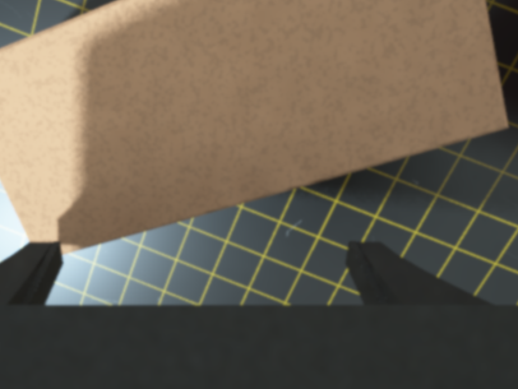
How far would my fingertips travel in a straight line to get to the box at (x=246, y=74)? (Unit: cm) 4.1 centimetres
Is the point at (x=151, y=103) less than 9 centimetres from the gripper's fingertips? yes
